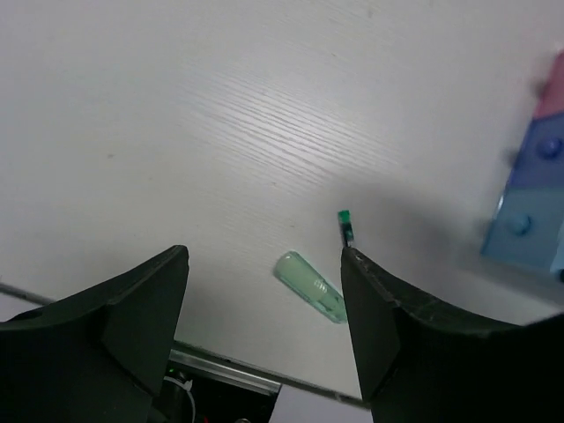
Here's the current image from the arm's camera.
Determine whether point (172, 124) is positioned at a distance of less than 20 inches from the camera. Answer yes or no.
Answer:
yes
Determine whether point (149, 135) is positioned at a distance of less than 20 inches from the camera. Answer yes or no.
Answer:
yes
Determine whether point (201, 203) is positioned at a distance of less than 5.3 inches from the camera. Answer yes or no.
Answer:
no
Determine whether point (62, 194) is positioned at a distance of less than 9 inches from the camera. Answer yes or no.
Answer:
no
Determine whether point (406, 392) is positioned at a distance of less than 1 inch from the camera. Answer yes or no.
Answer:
no
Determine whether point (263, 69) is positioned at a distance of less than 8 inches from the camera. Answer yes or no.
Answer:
no
